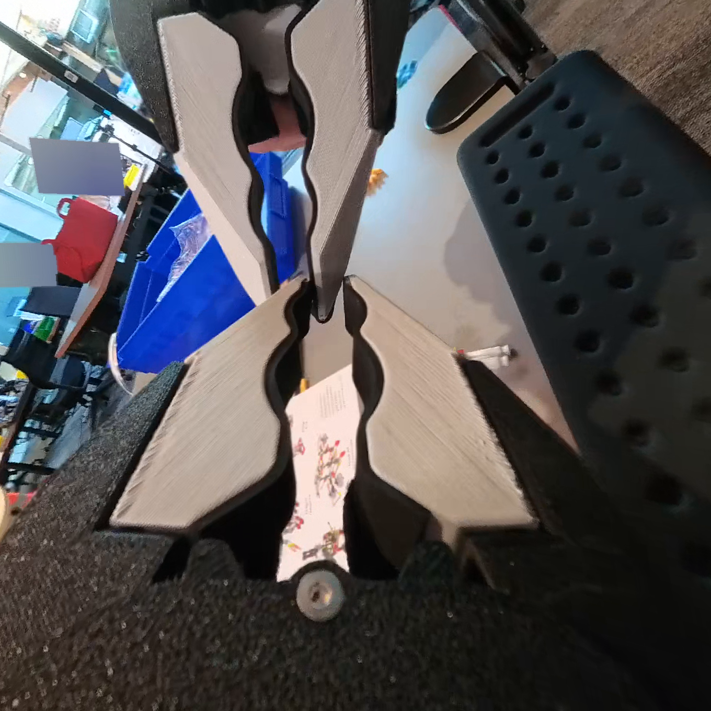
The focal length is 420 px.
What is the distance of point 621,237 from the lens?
20.1 cm

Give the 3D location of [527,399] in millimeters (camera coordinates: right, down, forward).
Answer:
(89, 21, 230)

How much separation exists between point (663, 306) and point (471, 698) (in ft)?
0.602

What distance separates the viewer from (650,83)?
1.079 meters

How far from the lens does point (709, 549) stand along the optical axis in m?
0.149

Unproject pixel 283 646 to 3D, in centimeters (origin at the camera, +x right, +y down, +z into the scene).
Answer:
(-0.8, 3.2, 4.9)

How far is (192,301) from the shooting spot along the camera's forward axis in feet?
1.534

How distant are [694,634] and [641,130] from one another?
21.3 centimetres

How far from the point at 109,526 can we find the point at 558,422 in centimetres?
20.3

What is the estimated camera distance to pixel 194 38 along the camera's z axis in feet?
0.396

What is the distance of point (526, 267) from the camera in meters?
0.233

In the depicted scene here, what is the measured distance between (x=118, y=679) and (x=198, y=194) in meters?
0.125

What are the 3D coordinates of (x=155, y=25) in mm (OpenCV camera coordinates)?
(-63, -103, 120)

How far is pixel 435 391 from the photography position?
0.293ft

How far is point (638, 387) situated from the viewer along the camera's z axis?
177mm

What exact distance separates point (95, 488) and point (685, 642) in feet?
0.585

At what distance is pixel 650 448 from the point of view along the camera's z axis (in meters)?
0.168
